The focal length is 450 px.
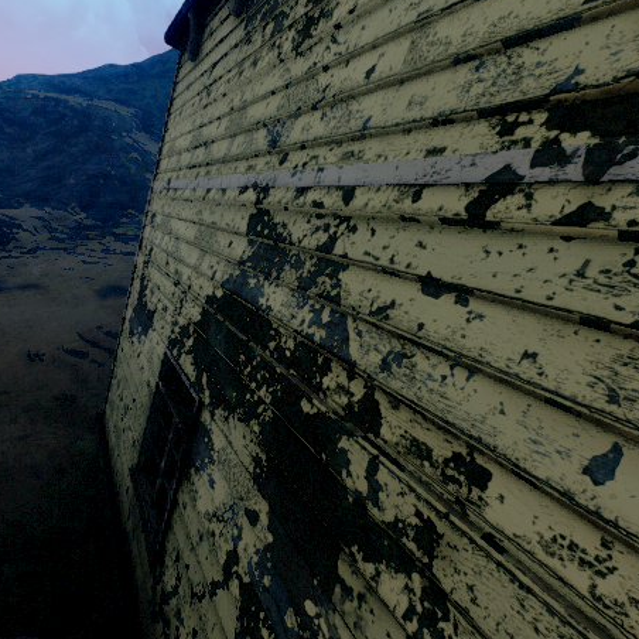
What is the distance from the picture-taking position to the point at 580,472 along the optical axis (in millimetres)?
1096

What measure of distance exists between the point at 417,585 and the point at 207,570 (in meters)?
1.85

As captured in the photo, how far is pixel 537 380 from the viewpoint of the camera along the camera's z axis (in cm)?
124

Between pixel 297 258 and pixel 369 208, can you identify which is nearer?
pixel 369 208

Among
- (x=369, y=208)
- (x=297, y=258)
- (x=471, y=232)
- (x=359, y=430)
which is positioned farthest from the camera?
(x=297, y=258)

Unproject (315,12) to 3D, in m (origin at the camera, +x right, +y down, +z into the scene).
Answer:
(-0.04, -1.89, 3.05)

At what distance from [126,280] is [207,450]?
15076mm

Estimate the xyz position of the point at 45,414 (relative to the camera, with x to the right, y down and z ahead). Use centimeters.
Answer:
(-585, 205, 908)

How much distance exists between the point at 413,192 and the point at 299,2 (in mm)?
2265

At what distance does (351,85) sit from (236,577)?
2.69 m

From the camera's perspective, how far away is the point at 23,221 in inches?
828

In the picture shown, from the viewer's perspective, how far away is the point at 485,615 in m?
1.18

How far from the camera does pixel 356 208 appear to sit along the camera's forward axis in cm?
215

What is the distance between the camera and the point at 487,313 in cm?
144

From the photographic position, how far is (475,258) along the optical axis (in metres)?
1.52

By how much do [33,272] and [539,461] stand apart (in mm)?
18357

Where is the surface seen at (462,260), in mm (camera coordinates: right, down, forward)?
(466, -183, 1559)

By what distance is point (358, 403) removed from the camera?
73.1 inches

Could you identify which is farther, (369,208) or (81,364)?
(81,364)

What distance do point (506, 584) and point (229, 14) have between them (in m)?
5.50

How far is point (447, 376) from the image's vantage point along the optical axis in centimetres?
150

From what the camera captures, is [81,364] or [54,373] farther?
[81,364]

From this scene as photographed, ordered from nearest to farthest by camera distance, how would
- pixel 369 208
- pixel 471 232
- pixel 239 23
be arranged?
pixel 471 232, pixel 369 208, pixel 239 23
